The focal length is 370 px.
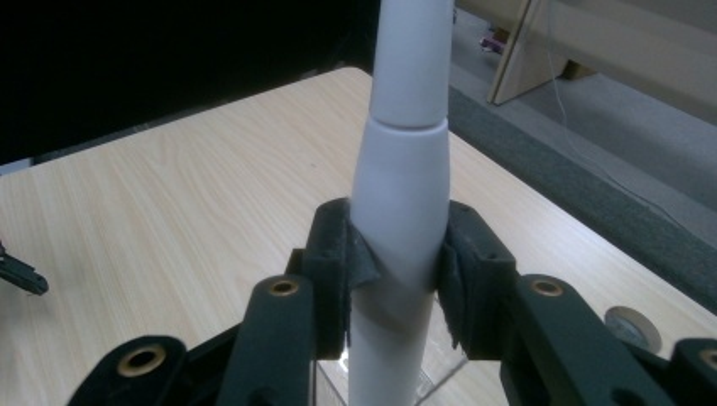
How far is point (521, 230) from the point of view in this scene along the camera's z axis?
1.381 feet

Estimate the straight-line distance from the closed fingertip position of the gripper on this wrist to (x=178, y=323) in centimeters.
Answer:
28.5

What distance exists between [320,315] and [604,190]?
5.476ft

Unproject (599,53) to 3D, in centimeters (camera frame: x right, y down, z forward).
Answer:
(89.7, -55.8, 134.6)

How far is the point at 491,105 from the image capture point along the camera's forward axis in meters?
1.758

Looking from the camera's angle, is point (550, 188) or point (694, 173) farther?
point (694, 173)

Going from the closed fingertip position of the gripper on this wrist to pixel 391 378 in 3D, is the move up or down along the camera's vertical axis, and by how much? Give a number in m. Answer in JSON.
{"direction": "down", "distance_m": 0.047}

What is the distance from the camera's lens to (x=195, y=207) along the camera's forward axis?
0.412m

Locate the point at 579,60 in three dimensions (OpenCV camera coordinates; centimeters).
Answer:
(86.1, -55.8, 141.1)

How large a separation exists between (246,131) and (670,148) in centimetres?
192.1

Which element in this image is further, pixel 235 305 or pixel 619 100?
pixel 619 100

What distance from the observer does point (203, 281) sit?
350 mm

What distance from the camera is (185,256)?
36.8cm

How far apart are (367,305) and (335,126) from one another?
454 mm

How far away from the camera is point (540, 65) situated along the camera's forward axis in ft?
5.852

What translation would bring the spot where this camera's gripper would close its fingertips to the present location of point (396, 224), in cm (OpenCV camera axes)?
(0.0, -0.4, -2.7)

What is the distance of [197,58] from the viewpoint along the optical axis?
23.25 inches

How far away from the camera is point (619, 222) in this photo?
1327 mm

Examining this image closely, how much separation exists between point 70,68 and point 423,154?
594 millimetres

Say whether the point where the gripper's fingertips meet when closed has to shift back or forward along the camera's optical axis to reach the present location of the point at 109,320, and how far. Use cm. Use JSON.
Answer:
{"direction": "forward", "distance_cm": 20.8}

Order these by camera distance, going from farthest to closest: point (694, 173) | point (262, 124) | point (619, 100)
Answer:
1. point (619, 100)
2. point (694, 173)
3. point (262, 124)

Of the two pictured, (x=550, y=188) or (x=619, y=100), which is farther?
(x=619, y=100)

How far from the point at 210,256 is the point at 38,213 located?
0.665 feet

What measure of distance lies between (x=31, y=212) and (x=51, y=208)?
1.9cm

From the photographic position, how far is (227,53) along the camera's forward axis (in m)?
0.622

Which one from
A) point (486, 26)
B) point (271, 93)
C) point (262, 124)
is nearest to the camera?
point (262, 124)

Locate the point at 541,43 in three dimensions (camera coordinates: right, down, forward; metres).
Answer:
(0.756, -0.658, 1.489)
